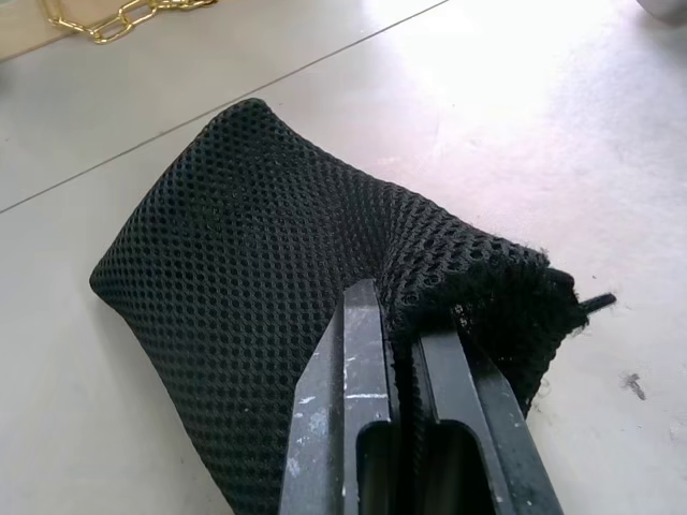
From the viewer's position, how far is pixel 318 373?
0.066 meters

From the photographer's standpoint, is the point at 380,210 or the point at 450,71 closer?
the point at 380,210

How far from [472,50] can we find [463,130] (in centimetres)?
6.5

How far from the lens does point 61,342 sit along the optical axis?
15.6cm

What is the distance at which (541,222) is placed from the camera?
0.176 metres

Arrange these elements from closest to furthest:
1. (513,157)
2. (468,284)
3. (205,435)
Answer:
(468,284)
(205,435)
(513,157)

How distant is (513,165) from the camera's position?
193mm

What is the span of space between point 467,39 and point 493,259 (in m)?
0.217

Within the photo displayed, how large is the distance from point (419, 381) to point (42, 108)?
0.259 metres

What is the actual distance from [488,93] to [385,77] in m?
0.055

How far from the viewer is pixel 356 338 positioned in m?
0.069

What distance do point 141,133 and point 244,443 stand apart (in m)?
0.171

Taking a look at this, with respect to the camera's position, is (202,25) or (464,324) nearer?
(464,324)

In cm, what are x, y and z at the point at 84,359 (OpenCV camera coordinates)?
(-9.2, 3.6, 15.2)

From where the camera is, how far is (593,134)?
0.661ft

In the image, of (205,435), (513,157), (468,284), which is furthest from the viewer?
(513,157)

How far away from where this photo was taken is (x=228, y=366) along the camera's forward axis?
0.370ft

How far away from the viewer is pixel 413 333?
7.2 cm

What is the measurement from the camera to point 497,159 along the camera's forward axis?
19.6 cm

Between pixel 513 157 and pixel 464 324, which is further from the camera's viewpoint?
pixel 513 157

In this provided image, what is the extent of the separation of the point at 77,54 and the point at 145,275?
0.198 meters

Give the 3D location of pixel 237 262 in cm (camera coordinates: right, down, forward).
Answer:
(-3.1, 0.1, 12.9)

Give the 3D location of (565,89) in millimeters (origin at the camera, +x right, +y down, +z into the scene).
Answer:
(116, -88, 219)
